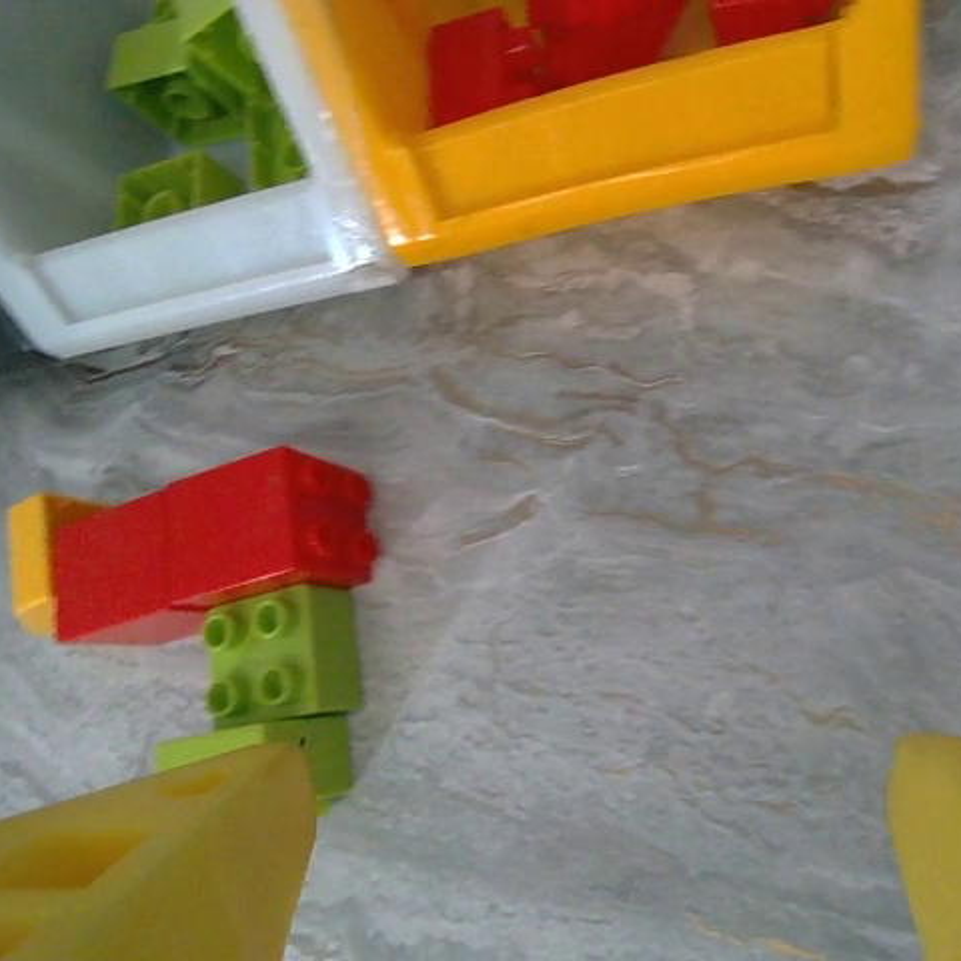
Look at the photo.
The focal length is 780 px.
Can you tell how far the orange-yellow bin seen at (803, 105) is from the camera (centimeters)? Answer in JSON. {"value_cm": 15.6}
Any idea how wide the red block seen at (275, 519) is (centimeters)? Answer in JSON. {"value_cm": 3.3}
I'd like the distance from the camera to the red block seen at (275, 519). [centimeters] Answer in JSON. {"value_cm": 18.6}
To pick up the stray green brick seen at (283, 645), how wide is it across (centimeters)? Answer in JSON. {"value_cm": 3.6}
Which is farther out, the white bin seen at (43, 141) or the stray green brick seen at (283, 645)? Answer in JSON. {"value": "white bin"}
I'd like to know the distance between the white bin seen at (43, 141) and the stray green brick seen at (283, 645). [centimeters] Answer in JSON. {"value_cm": 16.6}
